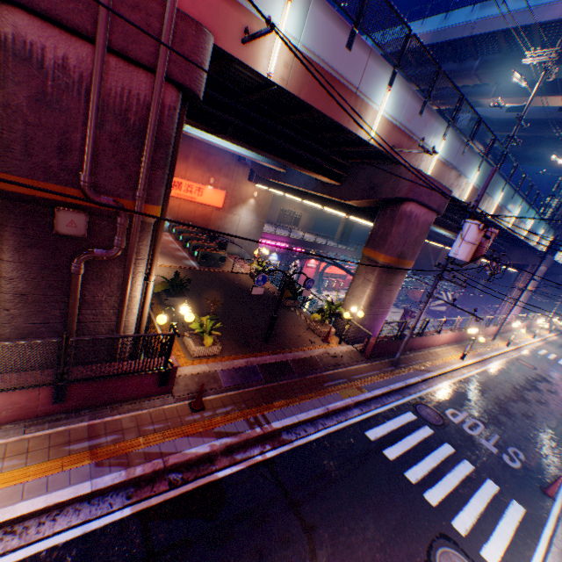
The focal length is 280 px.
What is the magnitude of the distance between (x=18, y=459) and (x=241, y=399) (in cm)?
525

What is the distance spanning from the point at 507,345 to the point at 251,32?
30008 millimetres

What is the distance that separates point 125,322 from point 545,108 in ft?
161

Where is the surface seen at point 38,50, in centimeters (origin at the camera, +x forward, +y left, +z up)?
(512, 442, 420)

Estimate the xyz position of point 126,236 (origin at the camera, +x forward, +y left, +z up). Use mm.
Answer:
(7004, 3863, 1105)

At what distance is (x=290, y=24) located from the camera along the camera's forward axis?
792cm

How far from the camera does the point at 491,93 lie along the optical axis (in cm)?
3166

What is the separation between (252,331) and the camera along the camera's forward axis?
13.0 m

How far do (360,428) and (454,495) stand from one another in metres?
3.05

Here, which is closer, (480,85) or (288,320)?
(288,320)

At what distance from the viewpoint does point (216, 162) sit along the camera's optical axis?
24.5m

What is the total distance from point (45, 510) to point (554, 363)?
36083mm

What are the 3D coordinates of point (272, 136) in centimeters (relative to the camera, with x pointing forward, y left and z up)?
(1266, 38, 651)

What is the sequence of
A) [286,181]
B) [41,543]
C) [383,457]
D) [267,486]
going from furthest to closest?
1. [286,181]
2. [383,457]
3. [267,486]
4. [41,543]

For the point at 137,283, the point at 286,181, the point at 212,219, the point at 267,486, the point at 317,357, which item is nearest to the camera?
the point at 267,486

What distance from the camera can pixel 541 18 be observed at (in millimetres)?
21875

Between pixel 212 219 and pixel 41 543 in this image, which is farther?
pixel 212 219

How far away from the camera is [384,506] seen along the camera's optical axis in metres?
7.35

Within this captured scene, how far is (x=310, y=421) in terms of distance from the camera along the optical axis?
30.5 ft

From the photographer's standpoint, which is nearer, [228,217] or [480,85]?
[228,217]

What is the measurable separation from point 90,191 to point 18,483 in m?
5.86

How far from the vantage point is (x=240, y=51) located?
7.55 m

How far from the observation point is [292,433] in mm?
8633
